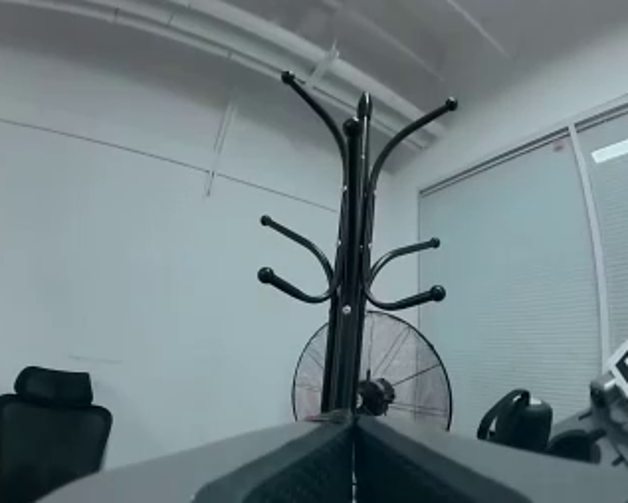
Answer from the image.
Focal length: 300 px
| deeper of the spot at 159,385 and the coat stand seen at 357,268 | the spot at 159,385 |
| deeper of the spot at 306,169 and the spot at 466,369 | the spot at 306,169 |
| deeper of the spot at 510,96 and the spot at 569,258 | the spot at 510,96 |
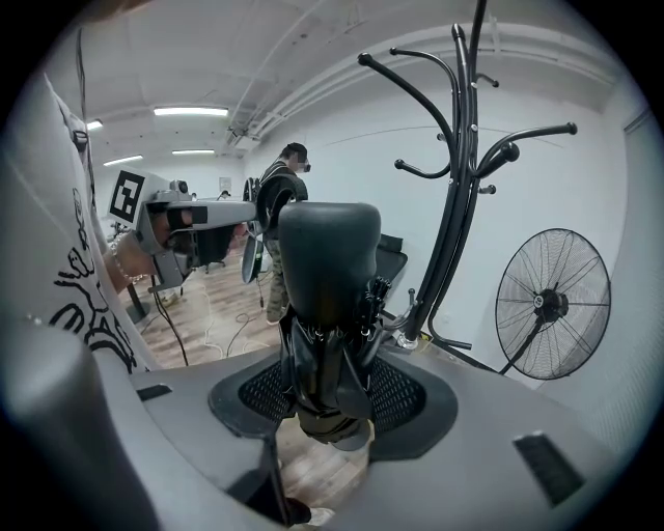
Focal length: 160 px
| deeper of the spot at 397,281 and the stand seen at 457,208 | the spot at 397,281 |
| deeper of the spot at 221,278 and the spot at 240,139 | the spot at 240,139 |
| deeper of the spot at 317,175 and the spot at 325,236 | the spot at 317,175 |
